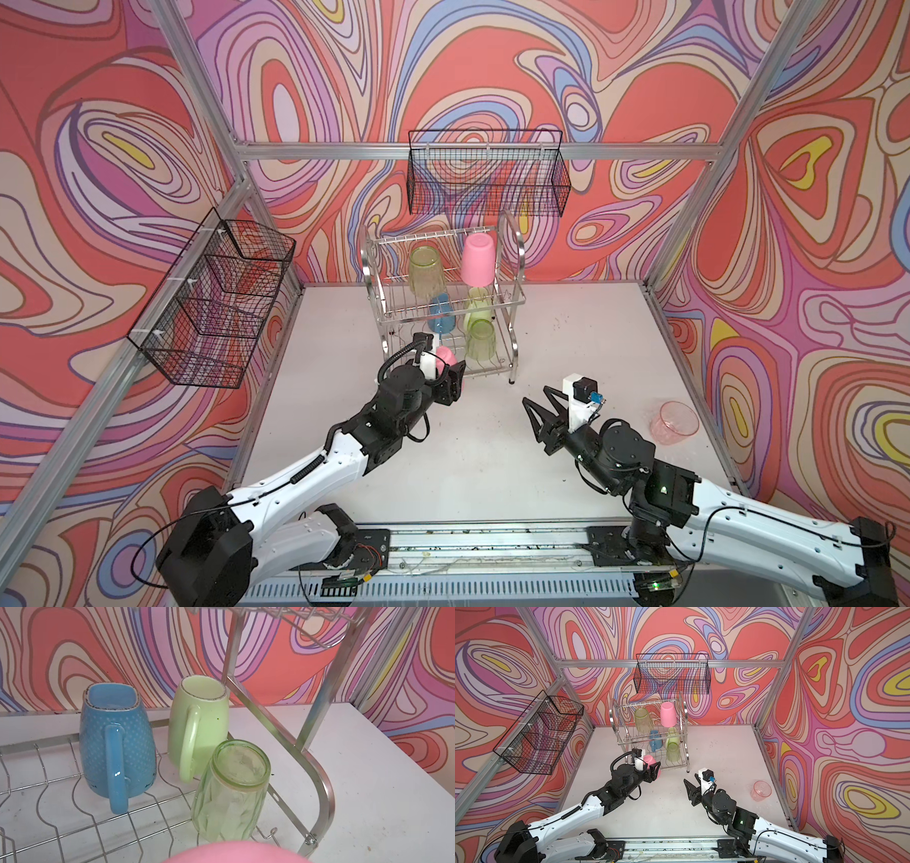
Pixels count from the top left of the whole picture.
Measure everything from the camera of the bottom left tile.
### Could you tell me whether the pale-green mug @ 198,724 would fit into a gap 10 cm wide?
Yes

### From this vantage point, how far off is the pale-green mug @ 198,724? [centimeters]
~29.4 cm

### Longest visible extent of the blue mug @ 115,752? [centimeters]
~12.6 cm

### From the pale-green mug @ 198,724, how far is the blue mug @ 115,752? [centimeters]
~9.3 cm

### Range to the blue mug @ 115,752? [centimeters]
~24.3 cm

